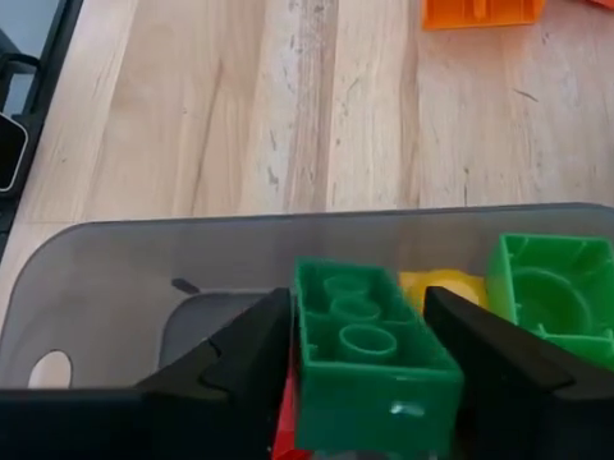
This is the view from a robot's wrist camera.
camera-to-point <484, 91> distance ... 21.9 centimetres
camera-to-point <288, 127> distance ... 23.3 centimetres
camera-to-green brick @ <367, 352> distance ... 7.8 centimetres
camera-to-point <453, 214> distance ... 11.8 centimetres
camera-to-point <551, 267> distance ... 12.3 centimetres
